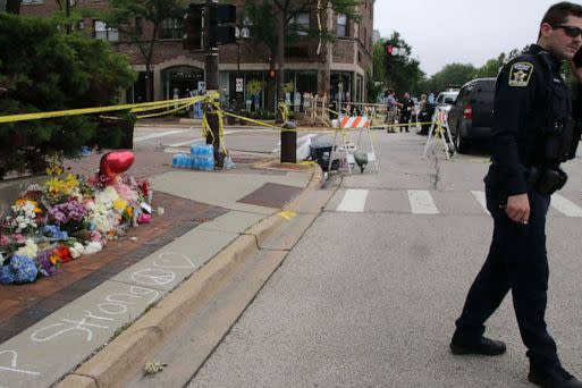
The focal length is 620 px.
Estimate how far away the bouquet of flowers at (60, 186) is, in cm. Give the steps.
Opposite edges: (45, 188), (79, 188)
Actual size ≈ 34.9 cm
Size in the image = 79 − 45 = 34 px
Distance from the camera = focal length × actual size / size in the image = 620 × 34.9 / 34 = 636.4 cm
